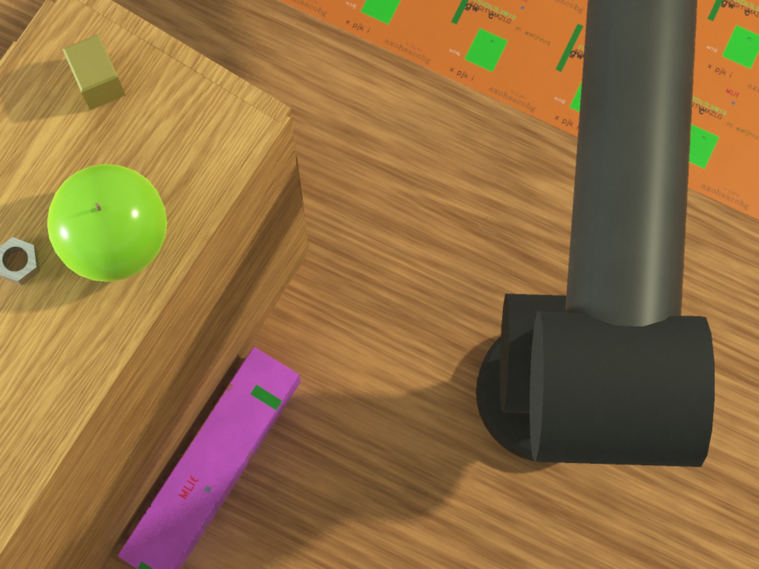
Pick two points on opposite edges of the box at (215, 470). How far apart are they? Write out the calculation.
Real size ≈ 4.9 cm
Opposite edges: (186, 451), (235, 483)
Apparent size = sqrt((235 - 186)^2 + (483 - 451)^2) = 59 px
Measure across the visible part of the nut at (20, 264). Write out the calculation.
Real size ≈ 2.9 cm
Opposite edges: (20, 239), (20, 284)
Apparent size = 284 - 239 = 45 px
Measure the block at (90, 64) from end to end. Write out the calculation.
Real size ≈ 4.5 cm
Opposite edges: (80, 41), (107, 102)
Apparent size = sqrt((107 - 80)^2 + (102 - 41)^2) = 67 px
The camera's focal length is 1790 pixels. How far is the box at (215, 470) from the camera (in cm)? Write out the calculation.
Distance from the camera = focal length * real size / apparent size = 1790 * 4.9 / 59 = 148.7 cm
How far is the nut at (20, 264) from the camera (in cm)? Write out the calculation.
Distance from the camera = focal length * real size / apparent size = 1790 * 2.9 / 45 = 115.4 cm
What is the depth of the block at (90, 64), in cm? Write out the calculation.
Distance from the camera = focal length * real size / apparent size = 1790 * 4.5 / 67 = 120.2 cm
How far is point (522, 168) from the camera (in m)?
1.58
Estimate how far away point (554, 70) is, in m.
2.50
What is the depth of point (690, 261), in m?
1.56
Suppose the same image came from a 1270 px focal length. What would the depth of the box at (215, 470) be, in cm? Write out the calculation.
Distance from the camera = focal length * real size / apparent size = 1270 * 4.9 / 59 = 105.5 cm
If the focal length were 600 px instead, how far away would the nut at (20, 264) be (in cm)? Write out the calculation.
Distance from the camera = focal length * real size / apparent size = 600 * 2.9 / 45 = 38.7 cm
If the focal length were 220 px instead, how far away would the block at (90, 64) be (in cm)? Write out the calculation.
Distance from the camera = focal length * real size / apparent size = 220 * 4.5 / 67 = 14.8 cm
